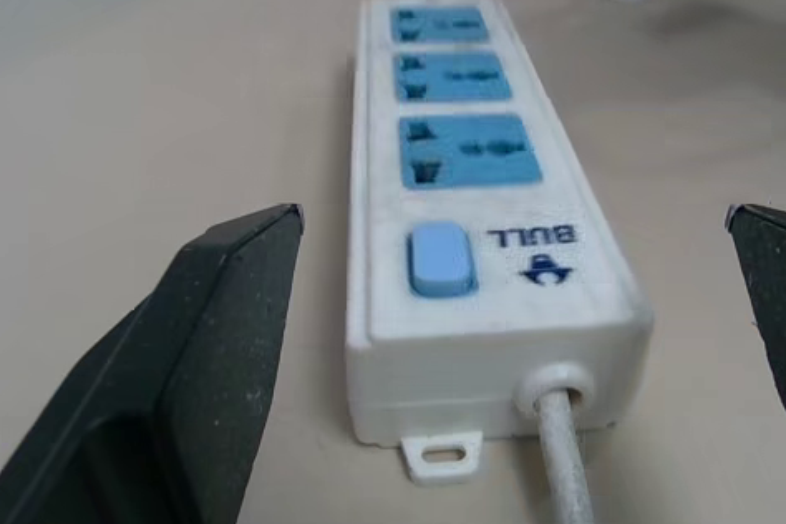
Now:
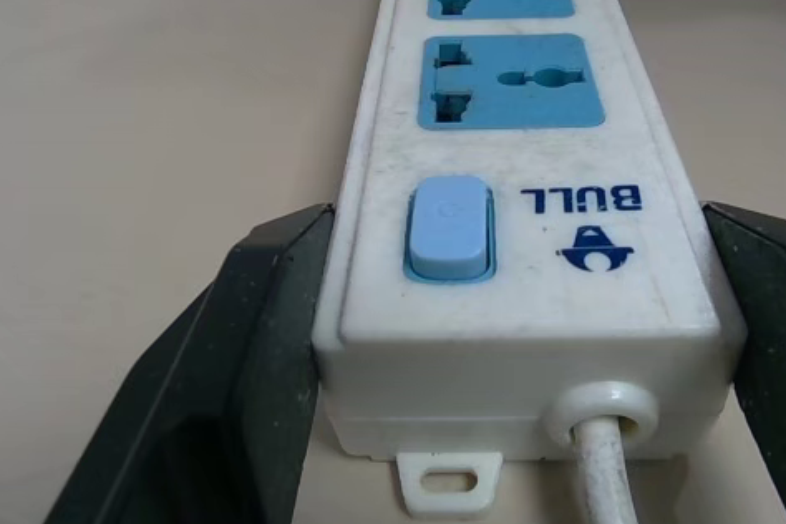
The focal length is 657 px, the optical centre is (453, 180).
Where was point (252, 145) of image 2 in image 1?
hidden
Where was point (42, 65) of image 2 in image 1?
[260, 108]
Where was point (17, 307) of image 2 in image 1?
hidden
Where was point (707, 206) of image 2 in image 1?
on the gripper
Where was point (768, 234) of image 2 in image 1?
on the gripper
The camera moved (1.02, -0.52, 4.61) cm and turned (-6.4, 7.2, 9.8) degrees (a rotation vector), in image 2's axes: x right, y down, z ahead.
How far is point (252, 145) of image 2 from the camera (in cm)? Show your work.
Match in image 1: hidden, so can't triangulate
Depth ≈ 16.0 cm
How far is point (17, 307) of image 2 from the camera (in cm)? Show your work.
Match in image 1: hidden, so can't triangulate
Depth ≈ 12.5 cm
